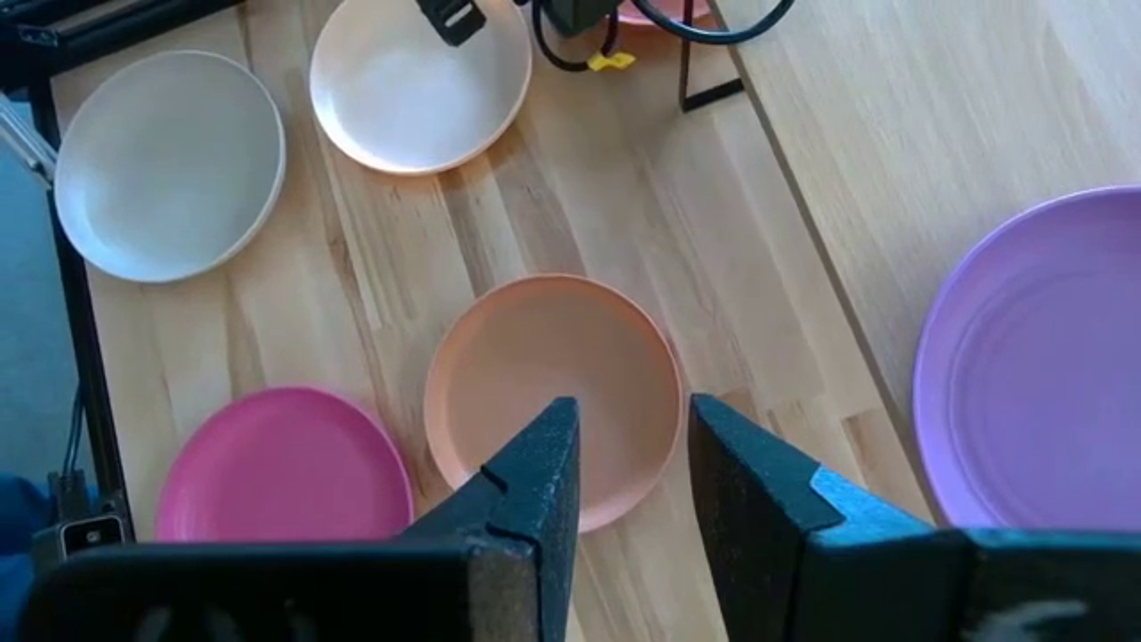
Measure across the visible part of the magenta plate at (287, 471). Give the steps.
Real size ≈ 17.5 cm
Opposite edges: (173, 464), (402, 464)
Size in pixels = 402 - 173 = 229 px
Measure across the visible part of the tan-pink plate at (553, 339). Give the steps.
Real size ≈ 18.7 cm
Opposite edges: (436, 355), (676, 436)
Size in pixels = √((676 - 436)² + (436 - 355)²) = 253 px
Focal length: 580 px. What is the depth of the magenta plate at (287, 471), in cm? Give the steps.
Depth = focal length · real size / size in pixels = 580 · 17.5 / 229 = 44.3 cm
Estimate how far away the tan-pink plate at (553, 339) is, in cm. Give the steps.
Depth = focal length · real size / size in pixels = 580 · 18.7 / 253 = 42.9 cm
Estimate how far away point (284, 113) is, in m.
0.497
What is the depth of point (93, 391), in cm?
47.2
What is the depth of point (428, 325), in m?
0.453
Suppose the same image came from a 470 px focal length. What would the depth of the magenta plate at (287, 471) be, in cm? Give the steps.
Depth = focal length · real size / size in pixels = 470 · 17.5 / 229 = 35.9 cm
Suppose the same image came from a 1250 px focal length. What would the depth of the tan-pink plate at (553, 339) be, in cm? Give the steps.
Depth = focal length · real size / size in pixels = 1250 · 18.7 / 253 = 92.4 cm
